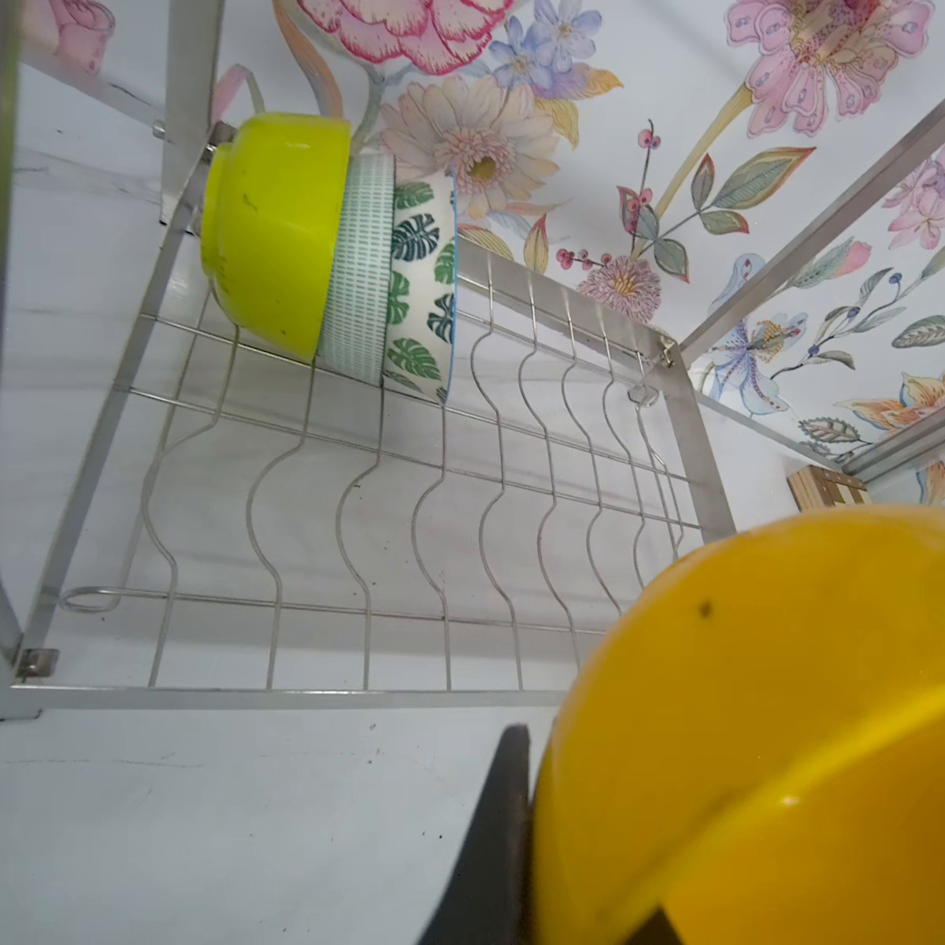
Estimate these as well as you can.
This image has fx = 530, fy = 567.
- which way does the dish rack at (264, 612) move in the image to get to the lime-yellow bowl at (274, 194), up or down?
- up
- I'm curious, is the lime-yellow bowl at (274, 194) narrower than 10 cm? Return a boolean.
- true
